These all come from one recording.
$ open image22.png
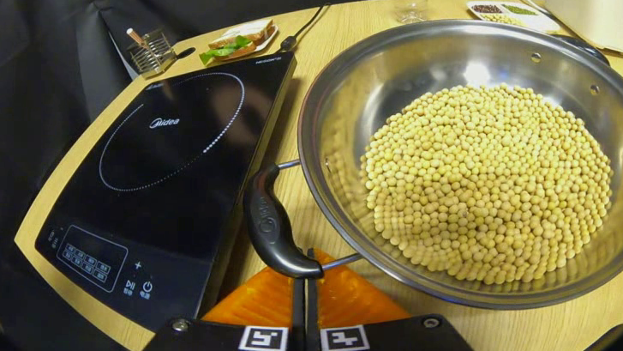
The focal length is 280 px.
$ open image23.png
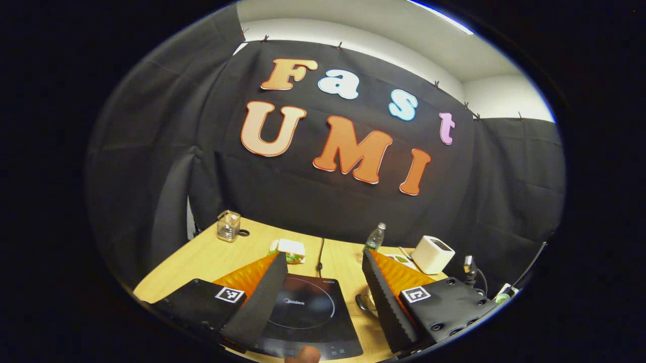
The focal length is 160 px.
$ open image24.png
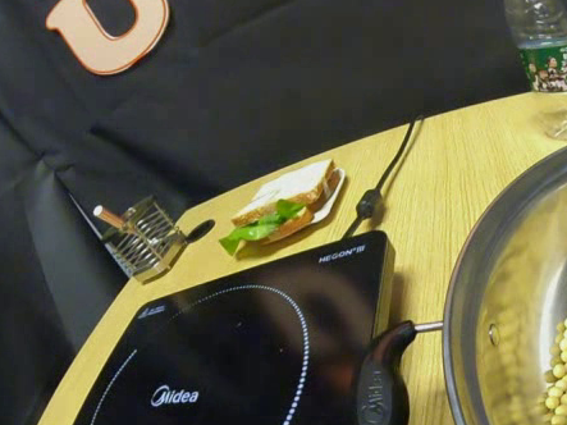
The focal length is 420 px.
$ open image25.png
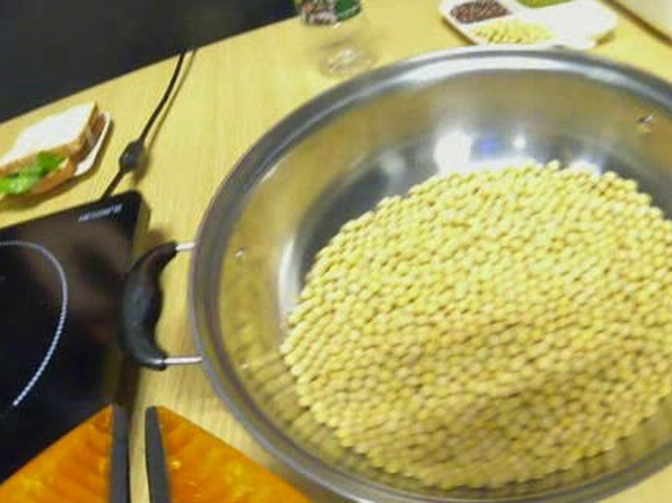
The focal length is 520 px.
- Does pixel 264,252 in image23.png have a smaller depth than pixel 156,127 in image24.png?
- yes
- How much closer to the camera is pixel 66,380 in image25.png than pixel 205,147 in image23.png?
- 19.7 inches
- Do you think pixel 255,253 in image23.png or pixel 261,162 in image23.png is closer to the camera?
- pixel 255,253 in image23.png
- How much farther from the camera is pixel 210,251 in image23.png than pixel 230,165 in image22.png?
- 8.3 inches
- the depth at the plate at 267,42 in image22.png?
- 17.0 inches
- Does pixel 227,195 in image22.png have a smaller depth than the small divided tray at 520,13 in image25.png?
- yes
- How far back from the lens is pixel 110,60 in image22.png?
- 26.0 inches
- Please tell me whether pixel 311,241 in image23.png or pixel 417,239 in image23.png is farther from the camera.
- pixel 417,239 in image23.png
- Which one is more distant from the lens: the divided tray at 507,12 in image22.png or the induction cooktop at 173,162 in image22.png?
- the divided tray
